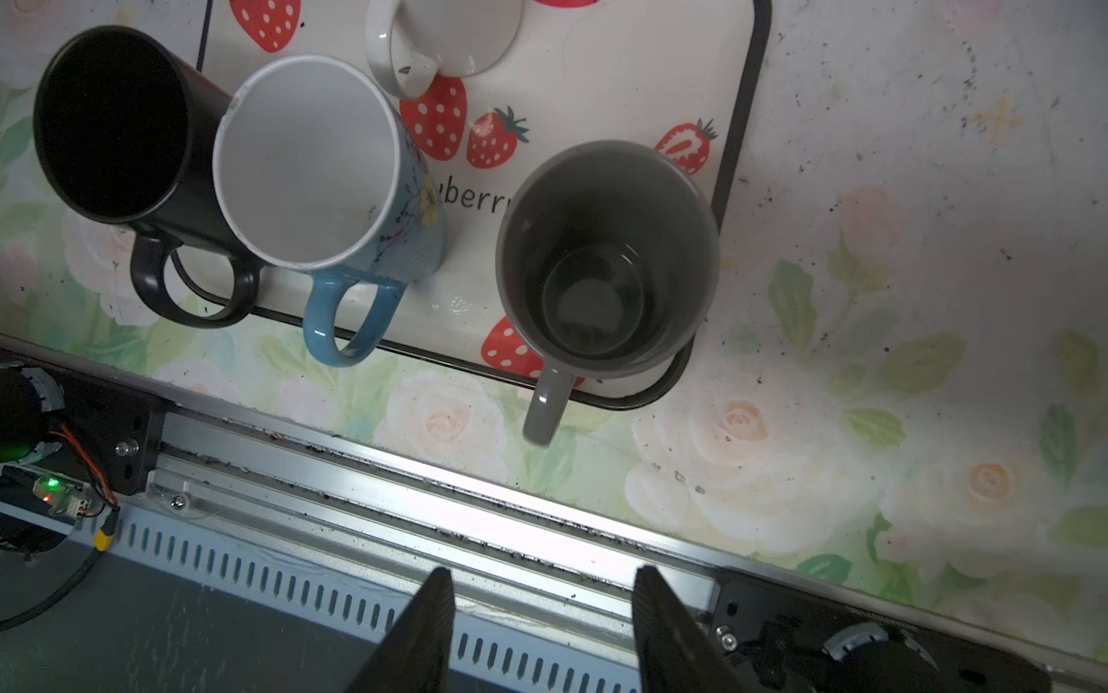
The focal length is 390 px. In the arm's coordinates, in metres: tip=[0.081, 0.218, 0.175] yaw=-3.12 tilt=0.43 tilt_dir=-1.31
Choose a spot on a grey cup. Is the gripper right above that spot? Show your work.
Grey cup: pixel (605, 257)
Going straight down, the gripper lands at: (566, 432)
Offset right in the picture ≈ 0.025 m
Offset up in the picture ≈ 0.106 m
Picture right, in the arm's axes = (cos(yaw), sin(yaw)) = (cos(-3.12), sin(-3.12)) = (-1.000, -0.022)
Picture up, in the arm's axes = (-sin(yaw), cos(yaw)) = (0.022, -1.000)
Move = offset right * picture right + offset up * picture up = 0.025 * (-1.000, -0.022) + 0.106 * (0.022, -1.000) = (-0.023, -0.107) m
Goal = tip + move = (0.081, 0.218) + (-0.023, -0.107) = (0.058, 0.111) m
Length of the move = sqrt((-0.023)^2 + (-0.107)^2) = 0.109 m
Lined up (within 0.02 m)? 0.109 >= 0.02, so no
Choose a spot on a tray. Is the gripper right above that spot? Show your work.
Tray: pixel (629, 73)
Going straight down, the gripper lands at: (566, 432)
Offset right in the picture ≈ 0.042 m
Offset up in the picture ≈ 0.217 m
Picture right, in the arm's axes = (cos(yaw), sin(yaw)) = (cos(-3.12), sin(-3.12)) = (-1.000, -0.022)
Picture up, in the arm's axes = (-sin(yaw), cos(yaw)) = (0.022, -1.000)
Move = offset right * picture right + offset up * picture up = 0.042 * (-1.000, -0.022) + 0.217 * (0.022, -1.000) = (-0.037, -0.218) m
Goal = tip + move = (0.081, 0.218) + (-0.037, -0.218) = (0.044, 0.000) m
Length of the move = sqrt((-0.037)^2 + (-0.218)^2) = 0.221 m
Lined up (within 0.02 m)? 0.221 >= 0.02, so no
